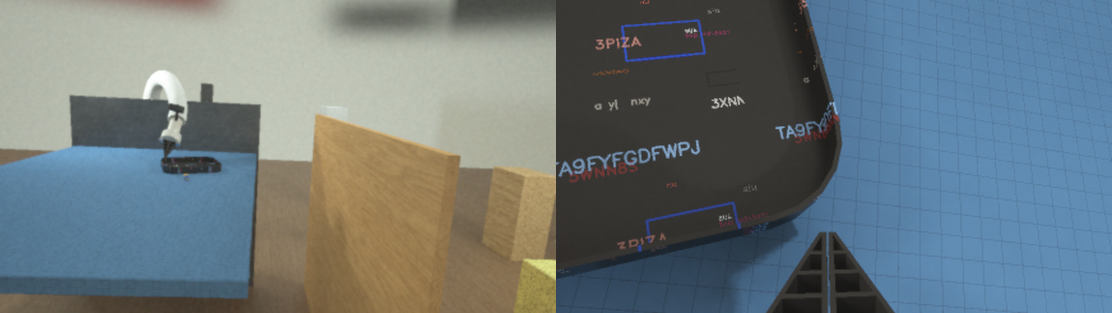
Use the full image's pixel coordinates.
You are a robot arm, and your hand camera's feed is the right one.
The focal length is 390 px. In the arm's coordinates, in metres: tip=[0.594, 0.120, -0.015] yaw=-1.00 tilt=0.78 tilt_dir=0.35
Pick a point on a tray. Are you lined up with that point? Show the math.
Tray: pixel (612, 95)
Where the gripper would land if lowered vertically: (818, 250)
Error right in the image ≈ -0.107 m
Error up in the image ≈ 0.078 m
Image right, in the arm's axes = (cos(yaw), sin(yaw)) = (cos(-1.00), sin(-1.00)) = (0.540, -0.841)
Image up, in the arm's axes = (-sin(yaw), cos(yaw)) = (0.841, 0.540)
Move = error right · image right + error up · image up = -0.107 · (0.540, -0.841) + 0.078 · (0.841, 0.540) = (0.008, 0.132) m
Target = tip + move = (0.594, 0.120) + (0.008, 0.132) = (0.602, 0.252) m
Distance to move = √(0.008² + 0.132²) = 0.132 m
Lined up (within 0.02 m)? 0.132 ≥ 0.02, so no
